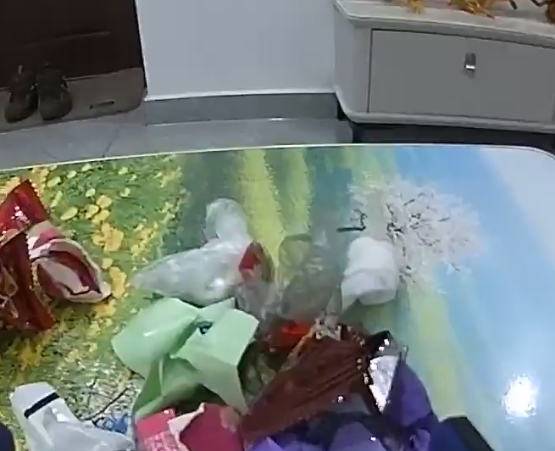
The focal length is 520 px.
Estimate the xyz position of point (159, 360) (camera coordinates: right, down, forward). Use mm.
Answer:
(-53, 62, 228)

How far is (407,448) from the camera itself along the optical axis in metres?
0.187

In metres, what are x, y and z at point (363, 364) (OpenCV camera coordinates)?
(0.032, 0.050, 0.181)

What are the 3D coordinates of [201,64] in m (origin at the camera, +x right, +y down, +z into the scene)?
(-0.234, -0.519, 1.598)

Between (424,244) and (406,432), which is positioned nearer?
(406,432)

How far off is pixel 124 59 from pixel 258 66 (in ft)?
2.716

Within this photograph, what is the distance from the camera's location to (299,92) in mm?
1635

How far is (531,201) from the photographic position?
38.9 cm

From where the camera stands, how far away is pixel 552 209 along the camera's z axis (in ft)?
1.245

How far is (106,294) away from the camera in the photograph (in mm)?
300

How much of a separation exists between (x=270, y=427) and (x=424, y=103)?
1.311 m

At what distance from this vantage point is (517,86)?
4.321ft

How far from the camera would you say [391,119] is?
4.506 ft

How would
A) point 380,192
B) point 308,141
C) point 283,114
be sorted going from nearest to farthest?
point 380,192 → point 308,141 → point 283,114

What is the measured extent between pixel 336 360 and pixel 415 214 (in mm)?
219

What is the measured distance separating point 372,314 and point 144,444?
152mm

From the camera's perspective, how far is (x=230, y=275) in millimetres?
285

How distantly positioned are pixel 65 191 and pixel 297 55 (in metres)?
1.295

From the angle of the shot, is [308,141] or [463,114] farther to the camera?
[308,141]

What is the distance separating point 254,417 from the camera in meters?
0.169

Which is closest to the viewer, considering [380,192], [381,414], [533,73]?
[381,414]

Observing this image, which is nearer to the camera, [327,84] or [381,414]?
[381,414]

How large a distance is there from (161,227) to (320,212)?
0.114 meters
